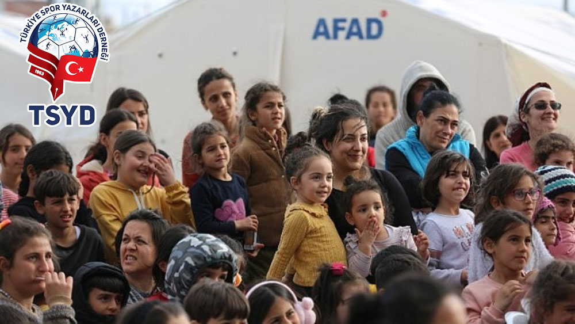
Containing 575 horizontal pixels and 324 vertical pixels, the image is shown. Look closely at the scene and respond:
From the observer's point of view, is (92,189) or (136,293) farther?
(92,189)

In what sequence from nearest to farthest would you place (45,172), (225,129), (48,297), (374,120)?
1. (48,297)
2. (45,172)
3. (225,129)
4. (374,120)

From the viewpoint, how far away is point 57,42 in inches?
575

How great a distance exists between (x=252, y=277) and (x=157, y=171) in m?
0.77

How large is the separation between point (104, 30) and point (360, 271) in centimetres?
664

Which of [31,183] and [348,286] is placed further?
[31,183]

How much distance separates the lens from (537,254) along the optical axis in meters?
8.91

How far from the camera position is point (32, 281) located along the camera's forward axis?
7.99 metres

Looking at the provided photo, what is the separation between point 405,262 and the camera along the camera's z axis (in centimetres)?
808

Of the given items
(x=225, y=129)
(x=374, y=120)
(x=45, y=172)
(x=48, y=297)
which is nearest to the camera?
(x=48, y=297)

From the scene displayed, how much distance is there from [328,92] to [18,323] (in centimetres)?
972

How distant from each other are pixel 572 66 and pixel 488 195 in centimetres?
668

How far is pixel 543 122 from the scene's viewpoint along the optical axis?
11247 mm

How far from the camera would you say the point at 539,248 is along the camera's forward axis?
894cm

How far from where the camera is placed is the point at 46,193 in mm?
9624

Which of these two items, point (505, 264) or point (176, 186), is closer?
point (505, 264)

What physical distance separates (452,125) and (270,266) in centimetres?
153

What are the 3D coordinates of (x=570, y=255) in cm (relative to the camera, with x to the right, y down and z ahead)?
(142, 47, 959)

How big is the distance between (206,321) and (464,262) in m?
2.84

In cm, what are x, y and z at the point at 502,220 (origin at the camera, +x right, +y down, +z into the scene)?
(95, 26, 844)

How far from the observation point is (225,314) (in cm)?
679

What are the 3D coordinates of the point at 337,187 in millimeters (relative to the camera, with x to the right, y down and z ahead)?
(250, 129, 9515)

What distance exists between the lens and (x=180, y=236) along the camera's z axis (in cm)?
856
